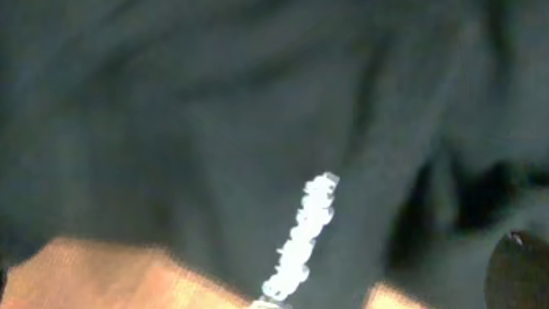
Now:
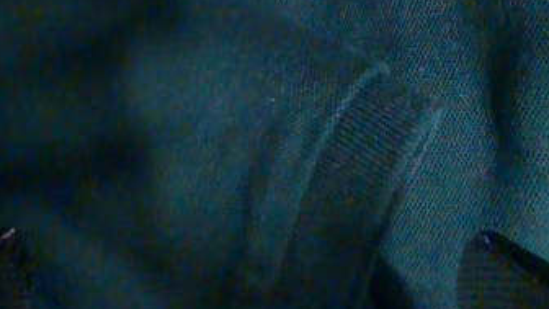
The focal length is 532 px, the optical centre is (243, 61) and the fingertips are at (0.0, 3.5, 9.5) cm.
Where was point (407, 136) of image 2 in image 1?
[455, 40]
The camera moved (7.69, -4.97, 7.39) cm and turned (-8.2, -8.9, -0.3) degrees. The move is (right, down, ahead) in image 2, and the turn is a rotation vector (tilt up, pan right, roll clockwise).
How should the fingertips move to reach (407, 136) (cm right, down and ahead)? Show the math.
In image 1: (455, 40)
Lens distortion: small
Corrected for the turn = (455, 40) rotated by (8.2, 8.9, 0.3) degrees = (563, -41)
Shift in y = -41 − 136 = -177 px
Pixels from centre = -41 − 61 = -102 px
Depth = (focal length × move down − pixels from centre × move ahead) / shift = (532 × (-4.97) − (-102) × 7.39) / (-177) = (-2644.04 − (-753.78)) / (-177) = -1890.26 / (-177) = 10.7 cm
Right of the camera = (x − centre x) × depth / focal length = (407 − 243) × 10.7 / 532 = 3.3 cm
Down from the camera = (y − centre y) × depth / focal length = (136 − 61) × 10.7 / 532 = 1.5 cm
From the fingertips = (right, down, depth) − fingertips = (3.3, 1.5, 10.7) − (0.0, 3.5, 9.5) = (3.3, -2.0, 1.2) cm
Between the fingers? no
